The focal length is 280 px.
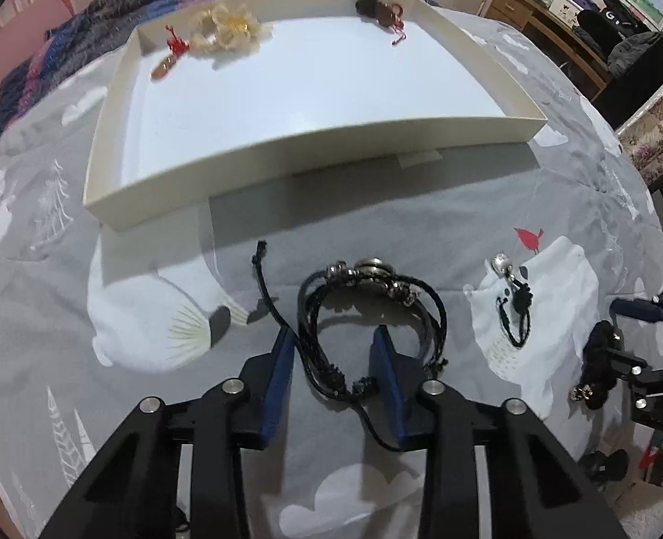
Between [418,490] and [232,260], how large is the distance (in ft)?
0.51

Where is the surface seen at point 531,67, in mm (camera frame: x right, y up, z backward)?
(296, 297, -253)

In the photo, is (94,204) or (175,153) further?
(175,153)

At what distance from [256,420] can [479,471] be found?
0.439 feet

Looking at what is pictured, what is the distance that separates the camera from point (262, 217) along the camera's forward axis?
14.1 cm

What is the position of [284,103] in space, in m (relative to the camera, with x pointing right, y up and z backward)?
(-0.032, 0.113, -0.167)

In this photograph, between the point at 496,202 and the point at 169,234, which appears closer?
the point at 169,234

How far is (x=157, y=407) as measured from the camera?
0.06m

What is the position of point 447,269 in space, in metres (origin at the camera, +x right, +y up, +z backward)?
(0.063, 0.000, -0.144)

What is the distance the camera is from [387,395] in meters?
0.09

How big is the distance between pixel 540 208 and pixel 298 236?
181 mm

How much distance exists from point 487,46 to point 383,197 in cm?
32.6

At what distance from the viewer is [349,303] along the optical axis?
0.13m

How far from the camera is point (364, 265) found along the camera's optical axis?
12.8 cm

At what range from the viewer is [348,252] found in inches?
5.55

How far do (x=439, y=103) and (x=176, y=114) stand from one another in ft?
0.66

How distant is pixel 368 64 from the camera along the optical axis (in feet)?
0.63

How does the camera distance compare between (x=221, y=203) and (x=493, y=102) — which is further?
(x=493, y=102)

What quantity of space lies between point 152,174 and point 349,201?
0.10m

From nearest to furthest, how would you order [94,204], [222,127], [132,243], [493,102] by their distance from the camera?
[94,204], [132,243], [222,127], [493,102]

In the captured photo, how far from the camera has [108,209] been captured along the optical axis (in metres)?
0.11

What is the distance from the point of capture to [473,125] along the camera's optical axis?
0.15 m

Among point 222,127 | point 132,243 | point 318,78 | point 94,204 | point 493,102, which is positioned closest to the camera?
point 94,204
